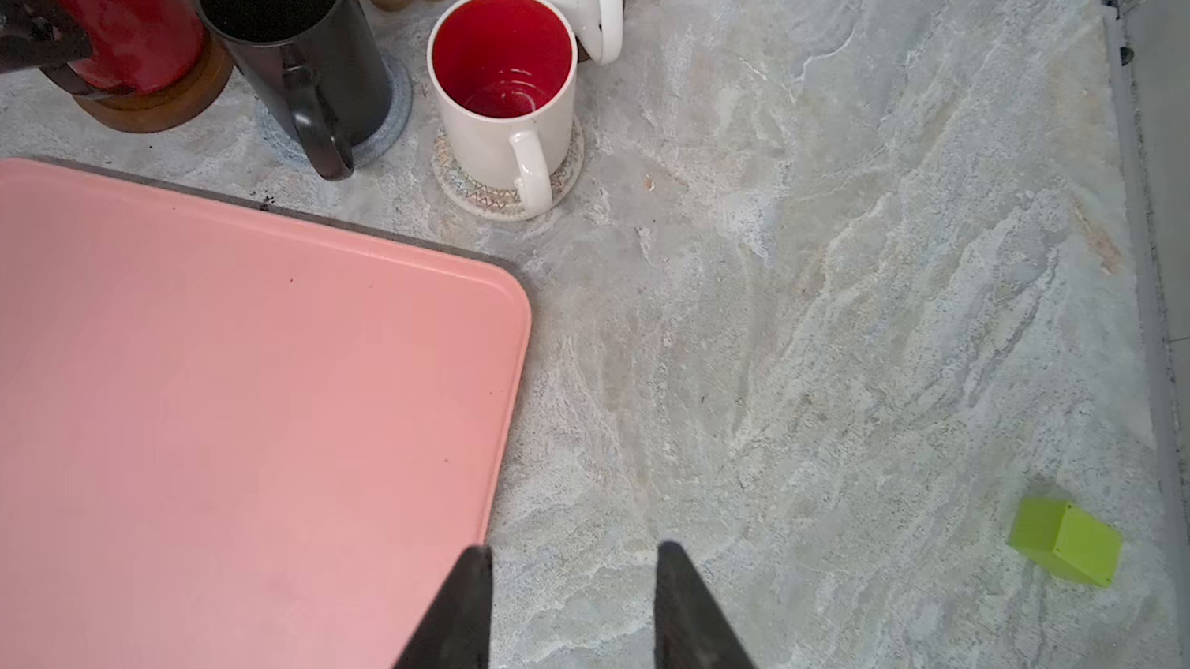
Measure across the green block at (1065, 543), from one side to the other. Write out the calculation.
True span ~ 3.9 cm
Opposite edges: (1054, 577), (1078, 507)
Apparent span = sqrt((1078 - 1054)**2 + (577 - 507)**2) = 74 px
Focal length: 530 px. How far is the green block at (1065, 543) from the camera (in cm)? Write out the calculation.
Depth = focal length * true span / apparent span = 530 * 3.9 / 74 = 27.9 cm
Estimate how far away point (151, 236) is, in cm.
34.8
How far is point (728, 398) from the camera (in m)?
0.330
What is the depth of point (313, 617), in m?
0.285
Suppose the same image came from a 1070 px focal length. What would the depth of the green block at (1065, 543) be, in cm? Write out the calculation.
Depth = focal length * true span / apparent span = 1070 * 3.9 / 74 = 56.4 cm
